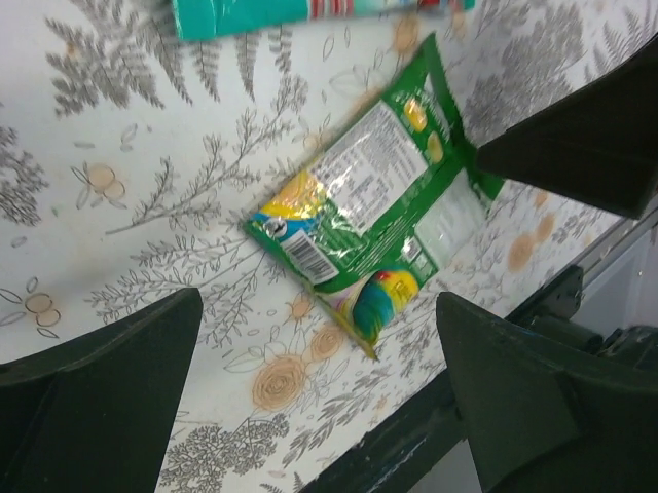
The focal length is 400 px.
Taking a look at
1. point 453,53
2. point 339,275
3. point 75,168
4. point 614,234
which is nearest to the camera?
point 75,168

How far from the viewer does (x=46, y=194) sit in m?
0.162

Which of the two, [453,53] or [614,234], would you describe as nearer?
[453,53]

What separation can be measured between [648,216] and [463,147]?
446 millimetres

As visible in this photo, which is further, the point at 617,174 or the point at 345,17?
the point at 345,17

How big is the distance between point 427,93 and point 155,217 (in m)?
0.165

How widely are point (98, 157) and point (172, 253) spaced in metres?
0.054

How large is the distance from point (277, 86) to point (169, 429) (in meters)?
0.159

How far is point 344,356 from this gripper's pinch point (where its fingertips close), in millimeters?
154

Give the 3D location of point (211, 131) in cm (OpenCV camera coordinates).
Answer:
(-5.2, -5.6, 19.0)

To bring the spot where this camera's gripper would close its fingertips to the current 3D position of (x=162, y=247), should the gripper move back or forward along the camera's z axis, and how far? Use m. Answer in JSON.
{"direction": "forward", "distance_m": 0.045}

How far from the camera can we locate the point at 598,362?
0.084m

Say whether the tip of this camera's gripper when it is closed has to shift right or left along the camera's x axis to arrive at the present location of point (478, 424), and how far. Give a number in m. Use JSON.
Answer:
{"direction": "right", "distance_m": 0.045}

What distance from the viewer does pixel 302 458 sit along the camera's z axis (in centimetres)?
30.0

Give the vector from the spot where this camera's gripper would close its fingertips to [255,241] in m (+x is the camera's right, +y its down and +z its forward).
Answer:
(-0.034, -0.023, 0.072)

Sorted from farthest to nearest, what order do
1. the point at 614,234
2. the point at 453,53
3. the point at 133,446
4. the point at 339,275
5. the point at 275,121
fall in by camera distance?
the point at 614,234 → the point at 453,53 → the point at 339,275 → the point at 275,121 → the point at 133,446

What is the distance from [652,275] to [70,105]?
0.740 meters

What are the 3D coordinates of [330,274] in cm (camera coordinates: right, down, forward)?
(0.5, 1.4, 23.0)

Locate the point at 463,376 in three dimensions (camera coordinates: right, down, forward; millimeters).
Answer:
(43, 38, 121)

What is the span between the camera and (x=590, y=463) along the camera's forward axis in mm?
66

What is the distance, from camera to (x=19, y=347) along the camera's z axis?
0.568 feet

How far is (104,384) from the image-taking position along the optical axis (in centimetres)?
8.4

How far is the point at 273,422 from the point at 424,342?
0.142 m

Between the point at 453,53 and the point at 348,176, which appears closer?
the point at 348,176

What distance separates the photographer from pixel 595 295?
0.526 m

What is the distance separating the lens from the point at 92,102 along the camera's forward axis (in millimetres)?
160

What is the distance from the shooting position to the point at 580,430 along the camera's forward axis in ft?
0.221
